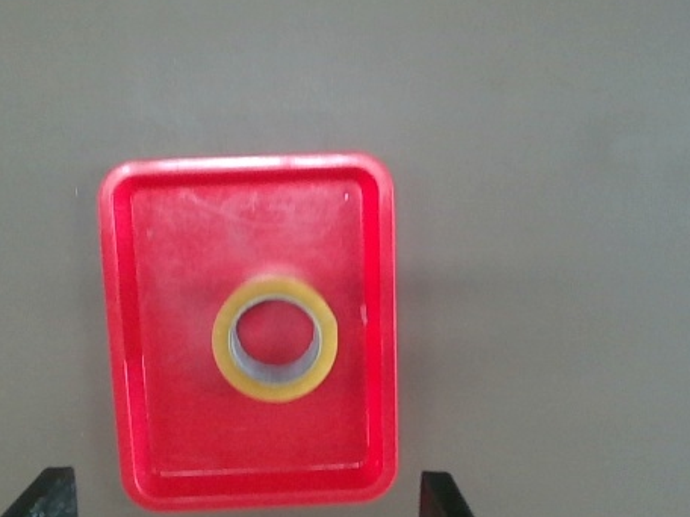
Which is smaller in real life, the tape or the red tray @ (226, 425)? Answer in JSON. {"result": "tape"}
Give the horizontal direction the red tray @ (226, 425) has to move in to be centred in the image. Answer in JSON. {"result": "right"}
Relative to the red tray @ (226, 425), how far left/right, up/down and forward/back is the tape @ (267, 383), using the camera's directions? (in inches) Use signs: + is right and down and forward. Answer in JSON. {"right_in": 1.7, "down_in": -2.0, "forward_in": -1.9}
